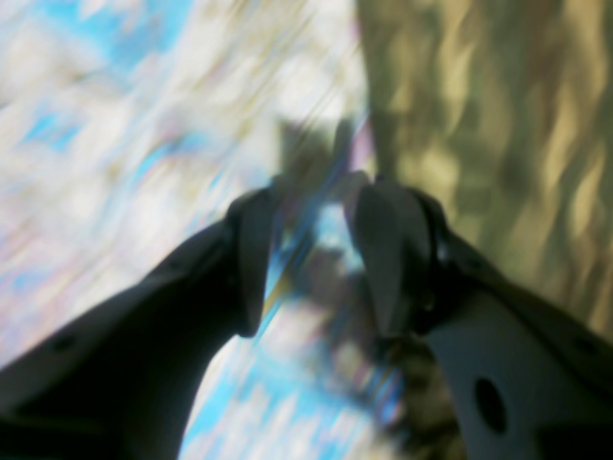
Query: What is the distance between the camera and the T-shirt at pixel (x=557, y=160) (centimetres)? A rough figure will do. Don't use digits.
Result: fourteen centimetres
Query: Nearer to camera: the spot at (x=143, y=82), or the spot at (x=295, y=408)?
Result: the spot at (x=143, y=82)
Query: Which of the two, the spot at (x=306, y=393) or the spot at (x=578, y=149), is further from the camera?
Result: the spot at (x=306, y=393)
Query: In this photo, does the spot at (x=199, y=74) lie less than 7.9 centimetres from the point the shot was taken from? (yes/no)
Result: no
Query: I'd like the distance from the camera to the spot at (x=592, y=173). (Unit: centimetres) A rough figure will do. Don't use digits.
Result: fourteen centimetres
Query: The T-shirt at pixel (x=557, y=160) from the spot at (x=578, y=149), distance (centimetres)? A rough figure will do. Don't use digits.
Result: one centimetre
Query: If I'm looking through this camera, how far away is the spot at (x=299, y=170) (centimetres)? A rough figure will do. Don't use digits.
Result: sixteen centimetres
